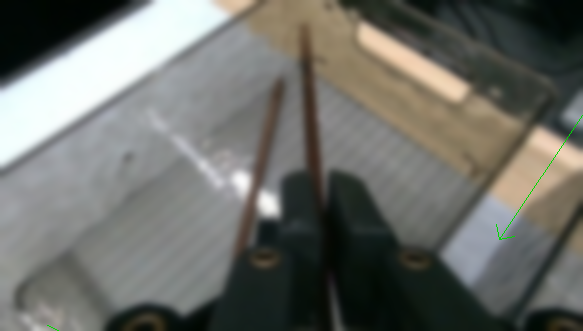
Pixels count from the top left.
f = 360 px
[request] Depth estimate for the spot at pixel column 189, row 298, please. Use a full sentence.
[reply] The spot at pixel column 189, row 298 lies at roughly 194 millimetres from the camera.
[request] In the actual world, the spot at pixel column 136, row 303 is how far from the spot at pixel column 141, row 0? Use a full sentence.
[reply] The distance from the spot at pixel column 136, row 303 to the spot at pixel column 141, row 0 is 279 millimetres.
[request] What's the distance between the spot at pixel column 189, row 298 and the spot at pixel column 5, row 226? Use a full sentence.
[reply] The distance of the spot at pixel column 189, row 298 from the spot at pixel column 5, row 226 is about 95 millimetres.
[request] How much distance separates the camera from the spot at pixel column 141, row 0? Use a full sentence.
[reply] The spot at pixel column 141, row 0 has a depth from the camera of 340 millimetres.
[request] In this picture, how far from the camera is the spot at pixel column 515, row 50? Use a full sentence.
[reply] The distance between the lens and the spot at pixel column 515, row 50 is 1272 millimetres.
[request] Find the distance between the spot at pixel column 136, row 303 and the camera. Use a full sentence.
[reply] From the viewpoint of this photo, the spot at pixel column 136, row 303 is 192 millimetres away.
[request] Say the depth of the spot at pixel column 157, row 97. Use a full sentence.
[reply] The estimated depth of the spot at pixel column 157, row 97 from the camera is 190 millimetres.
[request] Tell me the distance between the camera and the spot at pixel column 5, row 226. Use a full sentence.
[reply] By my estimate, the spot at pixel column 5, row 226 is 164 millimetres from the camera.
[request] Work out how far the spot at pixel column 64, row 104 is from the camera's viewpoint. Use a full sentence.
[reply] In this image, the depth of the spot at pixel column 64, row 104 is roughly 261 millimetres.
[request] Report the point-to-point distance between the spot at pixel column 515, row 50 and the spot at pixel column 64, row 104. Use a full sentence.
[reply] The segment joining the spot at pixel column 515, row 50 and the spot at pixel column 64, row 104 has a length of 1422 millimetres.
